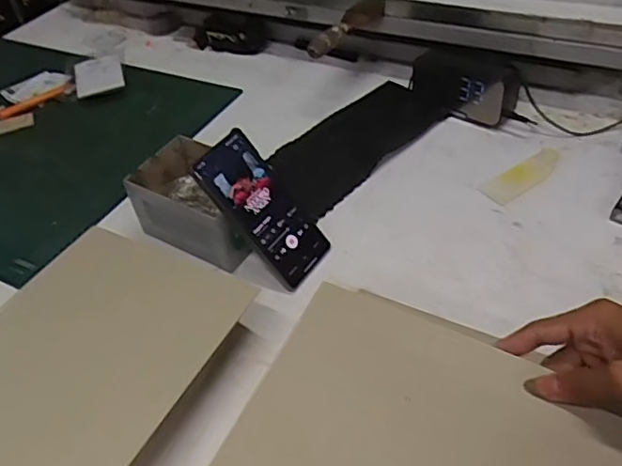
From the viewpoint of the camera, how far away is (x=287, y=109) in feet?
2.861

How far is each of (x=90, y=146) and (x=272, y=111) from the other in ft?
0.894

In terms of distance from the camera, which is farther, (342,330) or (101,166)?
(101,166)

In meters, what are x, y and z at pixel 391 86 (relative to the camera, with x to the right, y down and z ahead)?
(0.123, -0.223, 0.857)

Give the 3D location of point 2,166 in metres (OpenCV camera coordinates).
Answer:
(-0.436, -0.094, 0.794)

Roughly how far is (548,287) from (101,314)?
0.420m

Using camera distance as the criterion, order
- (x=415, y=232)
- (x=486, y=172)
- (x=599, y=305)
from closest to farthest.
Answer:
(x=599, y=305) < (x=415, y=232) < (x=486, y=172)

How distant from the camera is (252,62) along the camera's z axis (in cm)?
98.6

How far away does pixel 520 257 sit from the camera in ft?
1.901

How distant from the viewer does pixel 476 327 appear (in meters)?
0.524

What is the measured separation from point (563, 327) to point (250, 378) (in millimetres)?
272

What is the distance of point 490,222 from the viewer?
626mm

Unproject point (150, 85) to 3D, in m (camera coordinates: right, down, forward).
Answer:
(-0.270, -0.248, 0.947)

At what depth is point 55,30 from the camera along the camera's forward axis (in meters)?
1.174

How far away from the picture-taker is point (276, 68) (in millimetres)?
962

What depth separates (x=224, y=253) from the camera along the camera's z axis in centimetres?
59.1

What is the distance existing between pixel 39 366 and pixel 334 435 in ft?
0.855

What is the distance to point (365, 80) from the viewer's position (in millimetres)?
894

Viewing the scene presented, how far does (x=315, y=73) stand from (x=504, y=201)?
416mm

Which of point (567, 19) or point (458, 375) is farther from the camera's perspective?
point (567, 19)

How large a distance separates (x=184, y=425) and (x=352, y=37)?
0.648 m

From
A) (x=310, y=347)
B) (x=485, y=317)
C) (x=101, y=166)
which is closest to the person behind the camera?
(x=310, y=347)

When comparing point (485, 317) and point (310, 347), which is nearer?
point (310, 347)
